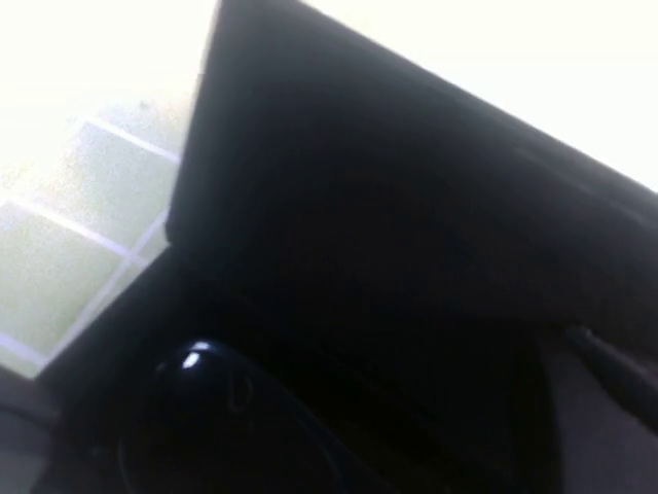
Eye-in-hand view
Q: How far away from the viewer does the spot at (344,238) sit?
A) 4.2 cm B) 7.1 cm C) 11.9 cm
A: C
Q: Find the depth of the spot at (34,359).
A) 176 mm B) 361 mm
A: A
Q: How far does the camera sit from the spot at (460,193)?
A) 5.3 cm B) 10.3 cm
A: B
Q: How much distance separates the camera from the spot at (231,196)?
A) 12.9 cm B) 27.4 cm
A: A
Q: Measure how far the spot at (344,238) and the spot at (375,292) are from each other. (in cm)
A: 1.3 cm.
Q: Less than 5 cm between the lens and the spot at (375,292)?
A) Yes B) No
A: B
